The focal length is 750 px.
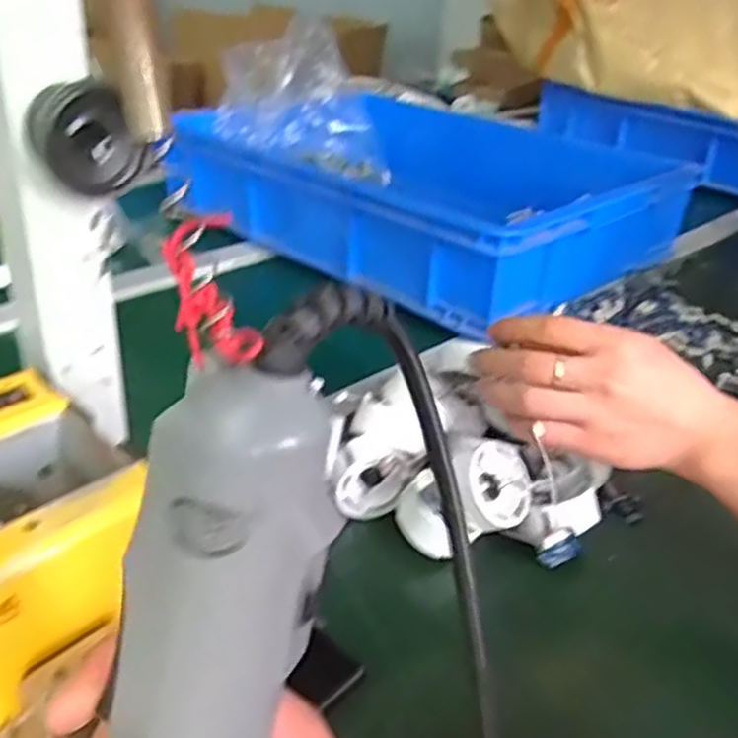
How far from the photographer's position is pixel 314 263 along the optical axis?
2.875 ft

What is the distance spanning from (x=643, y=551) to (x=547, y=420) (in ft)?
0.440

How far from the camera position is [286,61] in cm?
100.7

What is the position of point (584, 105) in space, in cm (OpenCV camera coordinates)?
(40.5, -49.6, 140.5)

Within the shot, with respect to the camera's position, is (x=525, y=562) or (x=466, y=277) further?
(x=466, y=277)

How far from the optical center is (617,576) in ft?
1.611

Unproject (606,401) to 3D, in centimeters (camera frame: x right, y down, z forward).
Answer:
(13.6, 1.8, 43.0)

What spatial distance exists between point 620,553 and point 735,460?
108 millimetres

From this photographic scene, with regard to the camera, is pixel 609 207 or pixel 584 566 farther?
pixel 609 207

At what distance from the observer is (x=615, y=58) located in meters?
1.322

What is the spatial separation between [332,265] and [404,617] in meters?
0.498

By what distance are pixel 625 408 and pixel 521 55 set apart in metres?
1.273

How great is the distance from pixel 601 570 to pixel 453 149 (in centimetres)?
87.6

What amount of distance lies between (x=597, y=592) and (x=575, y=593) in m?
0.014

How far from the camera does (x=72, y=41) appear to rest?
1.151 feet

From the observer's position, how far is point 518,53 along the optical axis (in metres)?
1.517

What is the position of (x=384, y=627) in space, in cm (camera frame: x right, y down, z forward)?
(0.9, 15.0, 43.2)

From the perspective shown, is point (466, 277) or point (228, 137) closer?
point (466, 277)

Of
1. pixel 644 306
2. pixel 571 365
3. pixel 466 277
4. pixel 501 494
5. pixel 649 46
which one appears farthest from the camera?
pixel 649 46

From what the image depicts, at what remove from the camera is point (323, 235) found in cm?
84.2

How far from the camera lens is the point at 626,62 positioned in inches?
51.77

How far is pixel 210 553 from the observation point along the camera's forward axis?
5.99 inches

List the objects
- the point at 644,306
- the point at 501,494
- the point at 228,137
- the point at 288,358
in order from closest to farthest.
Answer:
1. the point at 288,358
2. the point at 501,494
3. the point at 644,306
4. the point at 228,137
